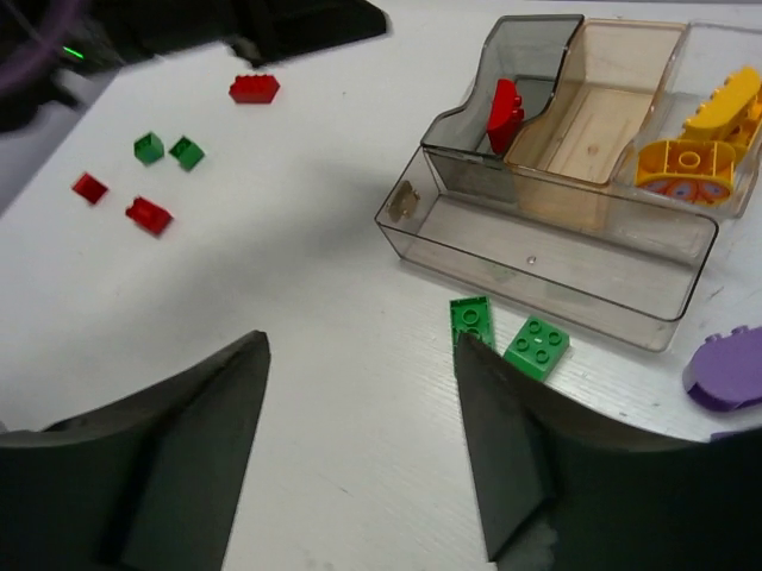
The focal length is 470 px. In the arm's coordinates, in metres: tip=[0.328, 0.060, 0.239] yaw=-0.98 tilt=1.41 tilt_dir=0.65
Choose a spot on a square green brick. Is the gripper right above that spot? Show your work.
Square green brick: at (538, 347)
Where the gripper would land: (481, 461)
Gap right in the picture ≈ 0.052 m
Gap up in the picture ≈ 0.071 m
Picture right, in the arm's axes = (cos(yaw), sin(yaw)) = (cos(-0.98), sin(-0.98)) = (0.557, -0.830)
Picture up, in the arm's axes = (-sin(yaw), cos(yaw)) = (0.830, 0.557)
Move = gap right × picture right + gap up × picture up = 0.052 × (0.557, -0.830) + 0.071 × (0.830, 0.557) = (0.088, -0.004) m
Goal = tip + move = (0.328, 0.060) + (0.088, -0.004) = (0.416, 0.056) m
Distance to move = √(0.088² + (-0.004)²) = 0.088 m
Lined up (within 0.02 m)? 0.088 ≥ 0.02, so no
